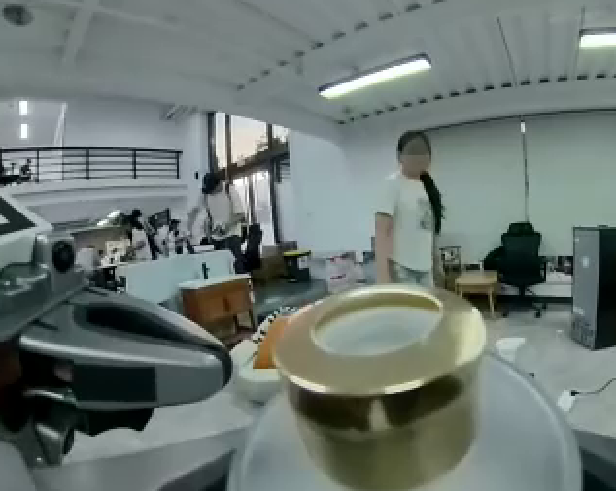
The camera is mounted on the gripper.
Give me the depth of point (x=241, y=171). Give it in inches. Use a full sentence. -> Measured from the camera, point (x=241, y=171) is 306.4 in away.
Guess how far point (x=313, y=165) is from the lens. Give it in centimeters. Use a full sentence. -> In this image, the depth of point (x=313, y=165) is roughly 567.5 cm.
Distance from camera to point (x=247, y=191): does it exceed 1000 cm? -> no
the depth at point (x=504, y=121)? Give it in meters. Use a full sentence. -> Relative to the camera, point (x=504, y=121) sits at a depth of 3.446 m.
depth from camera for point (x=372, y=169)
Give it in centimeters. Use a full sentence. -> From the lens, point (x=372, y=169) is about 483.5 cm away.
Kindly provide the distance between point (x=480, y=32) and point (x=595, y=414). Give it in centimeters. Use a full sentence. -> The straight-line distance between point (x=480, y=32) and point (x=595, y=414) is 335.8 cm.
